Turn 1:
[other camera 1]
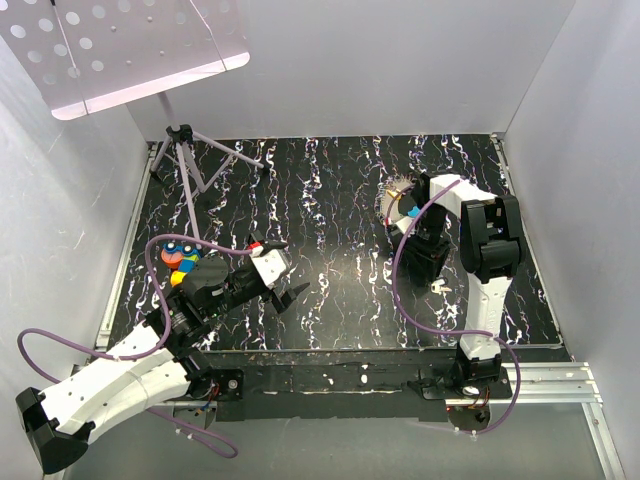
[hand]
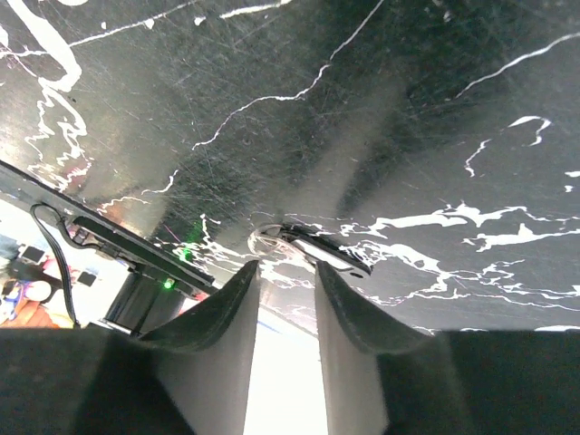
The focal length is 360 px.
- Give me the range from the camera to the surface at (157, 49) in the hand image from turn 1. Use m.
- About 0.089m.
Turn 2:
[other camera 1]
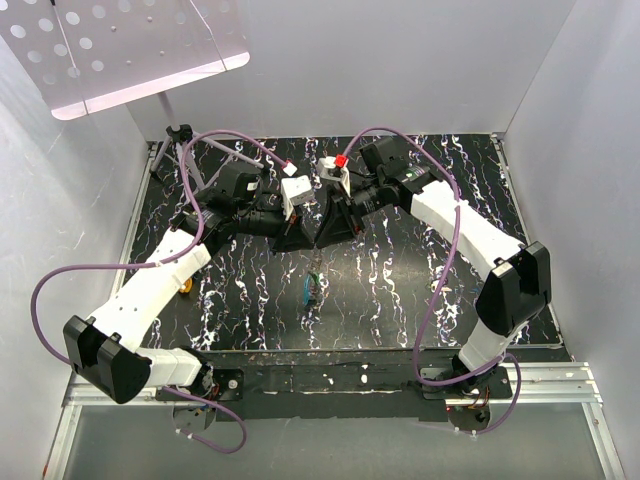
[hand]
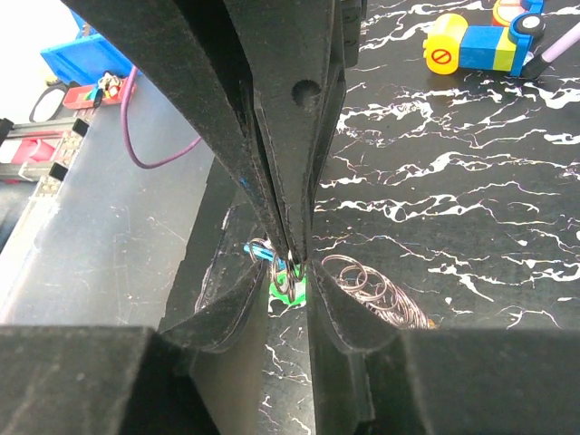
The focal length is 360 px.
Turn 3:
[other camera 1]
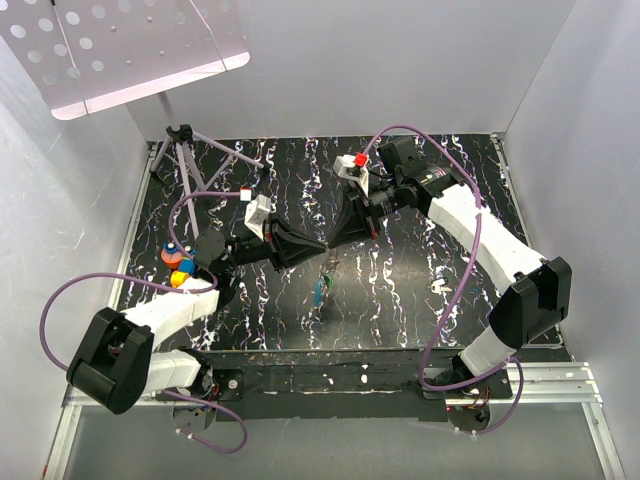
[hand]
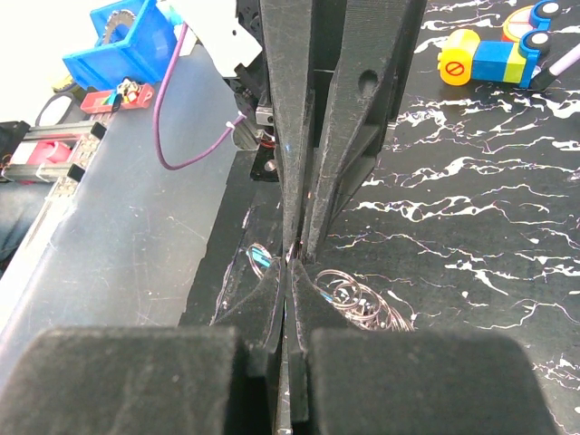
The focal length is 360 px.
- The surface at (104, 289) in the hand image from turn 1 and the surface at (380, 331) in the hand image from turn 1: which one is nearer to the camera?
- The surface at (380, 331) in the hand image from turn 1.
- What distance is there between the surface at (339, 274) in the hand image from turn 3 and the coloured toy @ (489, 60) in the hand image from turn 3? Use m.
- About 0.318m.
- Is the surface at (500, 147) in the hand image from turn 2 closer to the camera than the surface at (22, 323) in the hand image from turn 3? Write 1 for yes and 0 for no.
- 1
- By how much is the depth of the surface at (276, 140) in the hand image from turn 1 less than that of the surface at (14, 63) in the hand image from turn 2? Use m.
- 1.512m.
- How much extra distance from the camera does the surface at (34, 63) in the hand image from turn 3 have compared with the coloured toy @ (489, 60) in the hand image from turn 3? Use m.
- About 1.235m.
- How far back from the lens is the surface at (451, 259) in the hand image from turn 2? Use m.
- About 0.364m.
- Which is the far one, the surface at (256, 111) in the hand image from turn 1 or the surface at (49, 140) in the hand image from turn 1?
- The surface at (49, 140) in the hand image from turn 1.
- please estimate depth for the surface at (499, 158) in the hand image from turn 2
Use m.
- About 0.384m.
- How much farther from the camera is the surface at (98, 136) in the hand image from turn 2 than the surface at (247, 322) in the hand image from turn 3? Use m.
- 0.651m.
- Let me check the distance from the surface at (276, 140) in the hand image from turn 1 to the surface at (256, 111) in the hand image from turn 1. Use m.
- About 0.012m.
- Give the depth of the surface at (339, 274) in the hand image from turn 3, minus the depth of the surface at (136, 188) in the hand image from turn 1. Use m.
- 0.248m.
